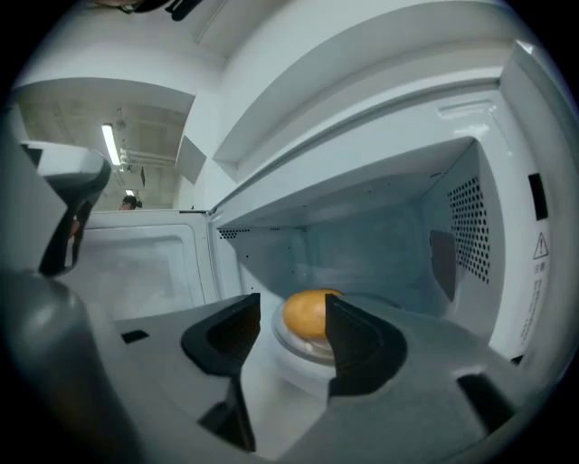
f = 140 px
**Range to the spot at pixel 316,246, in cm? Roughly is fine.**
About 41 centimeters from the camera.

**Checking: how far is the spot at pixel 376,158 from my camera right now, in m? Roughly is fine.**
The depth is 0.07 meters.

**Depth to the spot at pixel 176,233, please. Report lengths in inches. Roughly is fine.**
Roughly 6 inches.

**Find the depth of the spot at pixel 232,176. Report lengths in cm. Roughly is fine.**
It's 76 centimeters away.

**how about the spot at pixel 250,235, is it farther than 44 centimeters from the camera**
No.

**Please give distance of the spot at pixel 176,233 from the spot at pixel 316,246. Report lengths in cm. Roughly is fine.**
My estimate is 35 centimeters.

